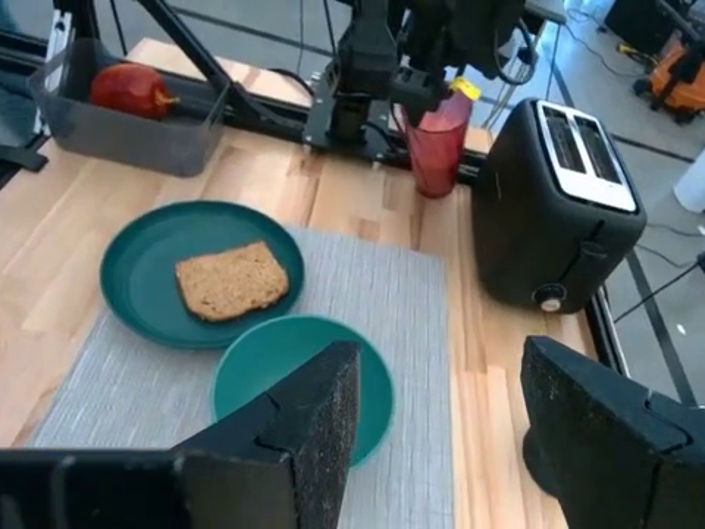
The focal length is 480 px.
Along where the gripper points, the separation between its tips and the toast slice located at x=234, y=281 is 37 cm.
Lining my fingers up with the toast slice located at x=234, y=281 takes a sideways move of 19 cm left.
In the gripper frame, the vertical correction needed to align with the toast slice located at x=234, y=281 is 14 cm down.
